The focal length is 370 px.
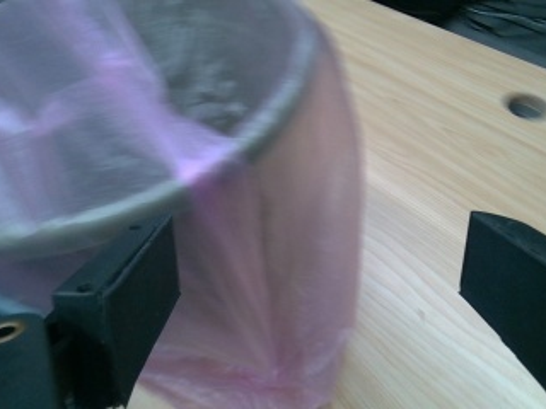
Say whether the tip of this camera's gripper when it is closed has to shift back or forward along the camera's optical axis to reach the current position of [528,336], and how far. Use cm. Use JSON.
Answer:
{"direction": "back", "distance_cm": 3.8}

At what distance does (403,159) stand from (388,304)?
6.51 inches

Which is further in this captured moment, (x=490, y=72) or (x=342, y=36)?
(x=342, y=36)

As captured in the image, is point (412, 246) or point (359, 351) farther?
point (412, 246)

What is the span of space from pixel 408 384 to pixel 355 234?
12.7 cm

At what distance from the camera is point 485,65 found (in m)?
0.476

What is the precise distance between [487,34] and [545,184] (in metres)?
1.684

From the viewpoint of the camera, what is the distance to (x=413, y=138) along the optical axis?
0.406 m

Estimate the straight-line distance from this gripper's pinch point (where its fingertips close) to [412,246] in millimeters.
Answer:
241

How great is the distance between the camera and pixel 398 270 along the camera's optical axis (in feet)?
1.023

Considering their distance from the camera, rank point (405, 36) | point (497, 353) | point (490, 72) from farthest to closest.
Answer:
point (405, 36)
point (490, 72)
point (497, 353)

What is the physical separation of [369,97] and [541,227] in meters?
0.238

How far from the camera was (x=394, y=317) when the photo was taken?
288 mm

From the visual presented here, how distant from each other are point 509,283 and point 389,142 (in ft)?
1.139

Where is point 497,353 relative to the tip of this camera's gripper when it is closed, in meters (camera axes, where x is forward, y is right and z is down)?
(0.151, 0.151, 0.103)

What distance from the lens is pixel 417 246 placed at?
12.74 inches

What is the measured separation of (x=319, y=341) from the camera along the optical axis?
28.1 cm

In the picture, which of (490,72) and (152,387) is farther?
(490,72)

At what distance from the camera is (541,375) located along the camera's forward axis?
0.231ft

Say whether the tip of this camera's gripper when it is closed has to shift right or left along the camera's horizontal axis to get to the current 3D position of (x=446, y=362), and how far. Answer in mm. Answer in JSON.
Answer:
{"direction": "right", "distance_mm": 113}

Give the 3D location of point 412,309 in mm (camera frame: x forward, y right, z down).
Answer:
(290, 111, 84)

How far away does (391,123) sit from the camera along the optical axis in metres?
0.425

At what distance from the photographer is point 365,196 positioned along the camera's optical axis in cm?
36.3

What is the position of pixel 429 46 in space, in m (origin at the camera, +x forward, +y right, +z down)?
(0.515, 0.222, -0.224)

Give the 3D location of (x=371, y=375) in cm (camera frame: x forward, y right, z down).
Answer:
(26.5, 7.1, 12.4)

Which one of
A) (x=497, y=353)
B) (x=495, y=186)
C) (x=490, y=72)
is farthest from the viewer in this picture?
(x=490, y=72)
